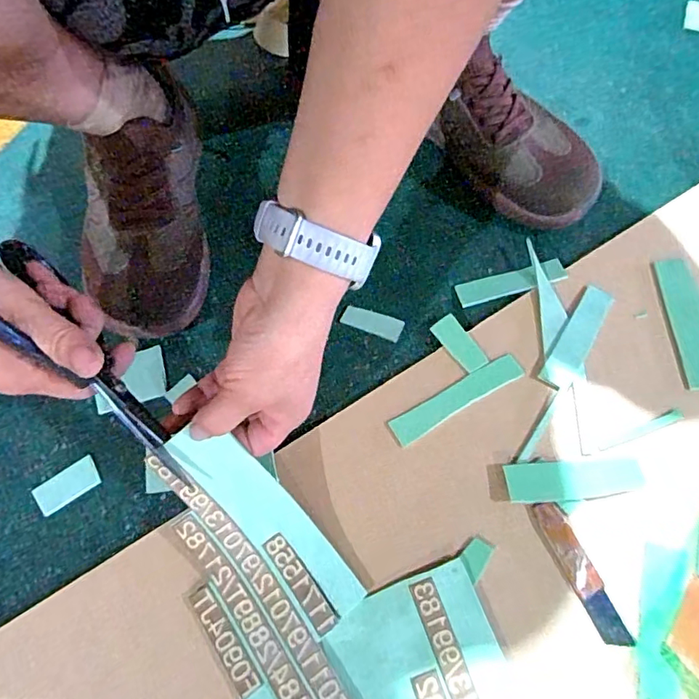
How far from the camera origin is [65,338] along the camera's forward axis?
0.262 m

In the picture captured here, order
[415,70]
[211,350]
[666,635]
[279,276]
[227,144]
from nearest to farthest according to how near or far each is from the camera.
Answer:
[415,70], [279,276], [666,635], [211,350], [227,144]

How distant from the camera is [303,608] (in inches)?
12.54

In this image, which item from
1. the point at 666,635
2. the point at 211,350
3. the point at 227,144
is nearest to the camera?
the point at 666,635

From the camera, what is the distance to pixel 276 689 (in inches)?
11.88

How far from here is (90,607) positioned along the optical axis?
1.090 ft

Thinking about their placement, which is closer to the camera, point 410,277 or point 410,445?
point 410,445

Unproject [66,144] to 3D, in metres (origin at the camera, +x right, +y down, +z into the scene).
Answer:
(-0.278, -0.201, 0.496)

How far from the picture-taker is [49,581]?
1.130 ft

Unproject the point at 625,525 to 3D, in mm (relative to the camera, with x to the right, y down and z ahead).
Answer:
(183, 117, 336)

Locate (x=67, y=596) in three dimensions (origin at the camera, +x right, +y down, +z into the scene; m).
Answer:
(-0.187, 0.164, 0.336)

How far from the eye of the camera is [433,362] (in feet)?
1.275

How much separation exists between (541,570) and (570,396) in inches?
4.84

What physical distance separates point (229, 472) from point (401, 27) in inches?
10.17

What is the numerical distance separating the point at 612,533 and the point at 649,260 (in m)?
0.223

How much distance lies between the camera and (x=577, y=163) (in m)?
0.414

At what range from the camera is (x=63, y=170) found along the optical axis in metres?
0.485

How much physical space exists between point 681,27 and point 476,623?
615mm

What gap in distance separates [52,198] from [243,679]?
0.437 meters

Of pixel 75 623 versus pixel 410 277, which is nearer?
pixel 75 623

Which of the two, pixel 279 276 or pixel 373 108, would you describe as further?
pixel 279 276

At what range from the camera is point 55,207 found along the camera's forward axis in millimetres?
469

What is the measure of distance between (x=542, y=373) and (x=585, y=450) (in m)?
0.062
